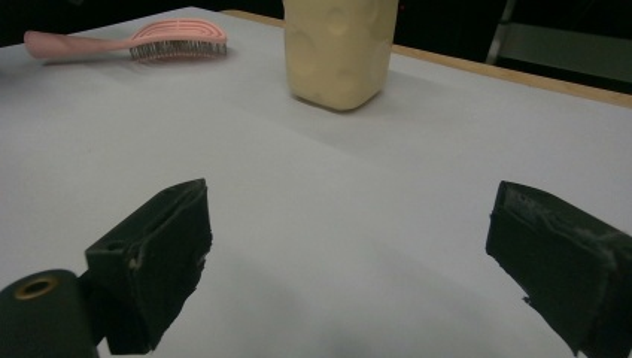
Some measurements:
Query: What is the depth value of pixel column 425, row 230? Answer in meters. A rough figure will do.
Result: 0.20 m
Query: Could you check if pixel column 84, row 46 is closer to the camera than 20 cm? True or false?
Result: false
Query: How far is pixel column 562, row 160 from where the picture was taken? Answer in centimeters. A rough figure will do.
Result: 25 cm
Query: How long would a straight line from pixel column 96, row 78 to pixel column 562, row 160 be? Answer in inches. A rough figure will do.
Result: 19 in
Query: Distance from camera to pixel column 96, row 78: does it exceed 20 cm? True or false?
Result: true
